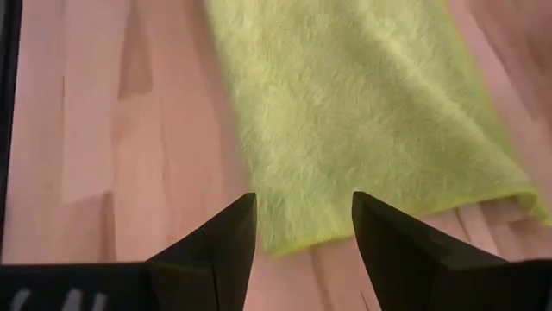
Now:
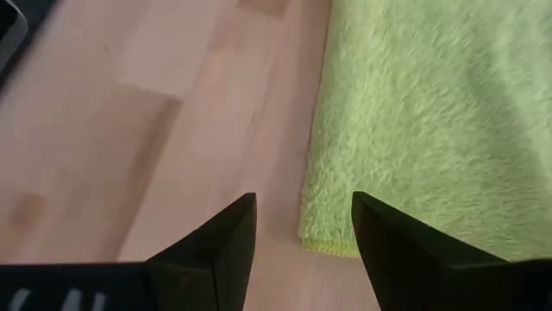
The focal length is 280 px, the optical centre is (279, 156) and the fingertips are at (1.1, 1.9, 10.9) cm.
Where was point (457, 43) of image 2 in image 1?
[328, 27]
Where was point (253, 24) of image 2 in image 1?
[135, 104]
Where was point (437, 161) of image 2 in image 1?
[351, 135]
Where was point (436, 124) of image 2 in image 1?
[338, 104]
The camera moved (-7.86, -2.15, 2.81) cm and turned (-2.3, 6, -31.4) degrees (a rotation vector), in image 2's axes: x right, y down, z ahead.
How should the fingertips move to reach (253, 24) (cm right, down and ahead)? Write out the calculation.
Same point in image 1: (135, 104)
Lens distortion: small
Without the rotation = (135, 104) rotated by (2.3, -6, 31.4) degrees = (151, 9)
Disparity in x = 151 - 253 = -102 px
Pixels from centre = 151 - 279 = -128 px
Depth = (focal length * move right - pixels from centre * move ahead) / disparity = (280 * (-7.86) - (-128) * 2.81) / (-102) = (-2200.8 - (-359.68)) / (-102) = -1841.12 / (-102) = 18.1 cm
Right of the camera = (x - centre x) * depth / focal length = (253 - 279) * 18.1 / 280 = -1.7 cm
Down from the camera = (y - centre y) * depth / focal length = (24 - 156) * 18.1 / 280 = -8.5 cm
Offset = (right, down, depth) - fingertips = (-1.7, -8.5, 18.1) - (1.1, 1.9, 10.9) = (-2.8, -10.4, 7.2) cm
Between the fingers? no
